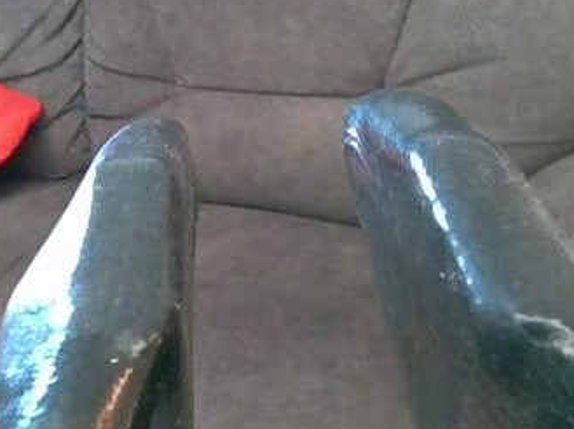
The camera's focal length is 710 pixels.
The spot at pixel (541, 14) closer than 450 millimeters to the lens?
no
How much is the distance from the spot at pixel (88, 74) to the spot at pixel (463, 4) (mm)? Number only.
440
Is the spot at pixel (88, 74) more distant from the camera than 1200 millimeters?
no
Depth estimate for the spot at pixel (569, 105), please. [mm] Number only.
580
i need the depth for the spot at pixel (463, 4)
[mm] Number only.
591
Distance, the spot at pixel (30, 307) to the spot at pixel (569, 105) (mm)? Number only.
583
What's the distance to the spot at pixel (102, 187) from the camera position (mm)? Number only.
70
